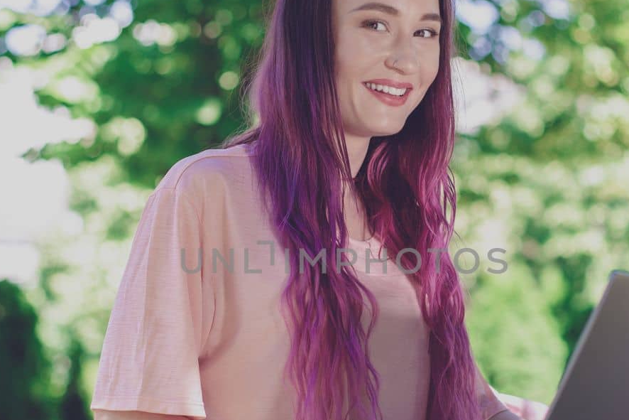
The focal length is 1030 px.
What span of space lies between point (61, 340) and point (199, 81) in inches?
173

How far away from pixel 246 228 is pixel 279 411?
0.32 metres

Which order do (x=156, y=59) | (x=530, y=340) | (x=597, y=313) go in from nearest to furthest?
(x=597, y=313)
(x=156, y=59)
(x=530, y=340)

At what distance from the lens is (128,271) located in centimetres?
169

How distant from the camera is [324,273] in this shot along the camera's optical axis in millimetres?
1831

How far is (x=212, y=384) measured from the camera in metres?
1.76

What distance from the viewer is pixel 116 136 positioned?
656 centimetres

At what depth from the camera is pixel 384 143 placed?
231 centimetres

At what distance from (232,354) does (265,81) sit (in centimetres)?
60

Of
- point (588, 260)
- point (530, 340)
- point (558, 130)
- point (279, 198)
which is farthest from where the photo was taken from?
point (588, 260)

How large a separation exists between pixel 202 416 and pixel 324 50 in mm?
778

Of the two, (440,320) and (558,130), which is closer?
(440,320)

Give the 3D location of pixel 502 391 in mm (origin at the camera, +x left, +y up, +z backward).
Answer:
(-1969, -1897, -10704)

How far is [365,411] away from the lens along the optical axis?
183 cm

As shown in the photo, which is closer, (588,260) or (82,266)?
(588,260)

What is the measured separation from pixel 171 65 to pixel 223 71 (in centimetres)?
35

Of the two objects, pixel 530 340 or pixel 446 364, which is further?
pixel 530 340

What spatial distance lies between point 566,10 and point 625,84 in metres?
1.20

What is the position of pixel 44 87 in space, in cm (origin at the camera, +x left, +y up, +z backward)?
(163, 73, -632)

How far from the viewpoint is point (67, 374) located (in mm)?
9245

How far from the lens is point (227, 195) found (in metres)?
1.82

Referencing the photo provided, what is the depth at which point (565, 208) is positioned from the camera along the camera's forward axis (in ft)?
52.7

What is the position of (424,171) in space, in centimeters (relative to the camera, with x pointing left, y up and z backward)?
(-24, 8, -228)
